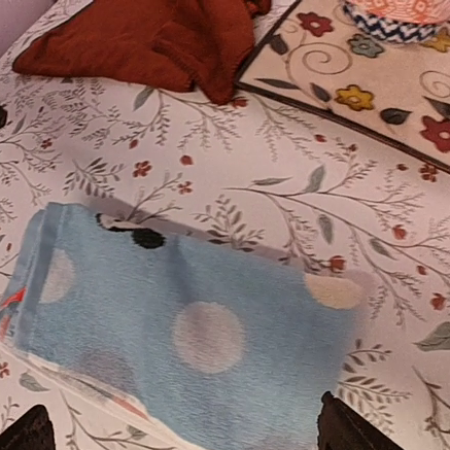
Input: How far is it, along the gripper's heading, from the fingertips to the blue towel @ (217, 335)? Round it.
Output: 10cm
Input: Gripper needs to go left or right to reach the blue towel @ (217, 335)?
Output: right
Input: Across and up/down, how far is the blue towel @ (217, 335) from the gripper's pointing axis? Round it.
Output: 2cm right; 5cm down
